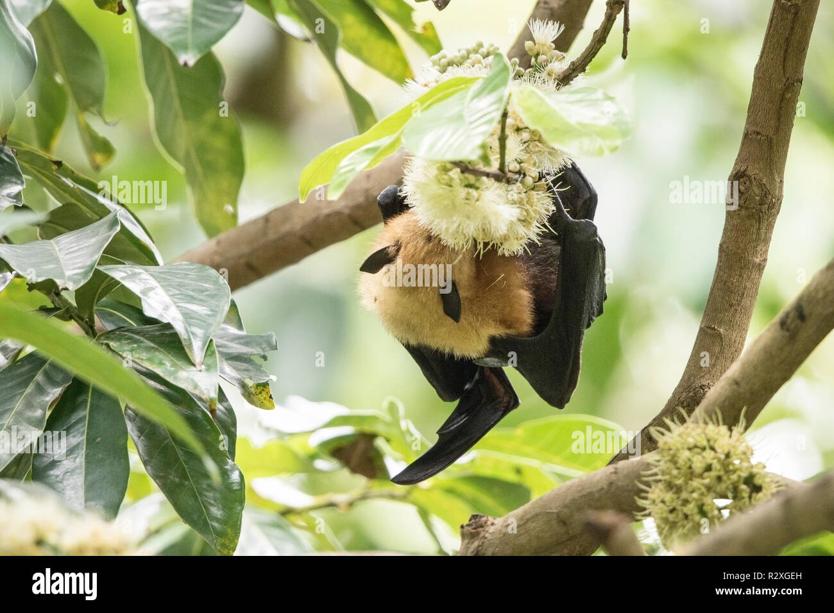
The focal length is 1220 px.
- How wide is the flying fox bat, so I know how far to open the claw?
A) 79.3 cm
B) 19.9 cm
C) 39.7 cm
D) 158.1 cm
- B
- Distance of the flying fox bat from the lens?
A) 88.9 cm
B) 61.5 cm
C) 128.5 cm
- A
